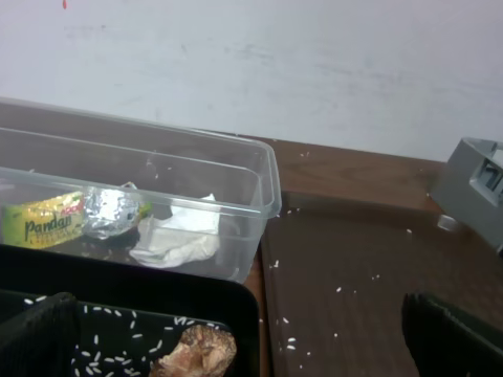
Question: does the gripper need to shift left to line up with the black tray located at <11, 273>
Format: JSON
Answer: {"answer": true}

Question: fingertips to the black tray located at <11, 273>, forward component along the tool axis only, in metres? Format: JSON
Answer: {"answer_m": 0.133}

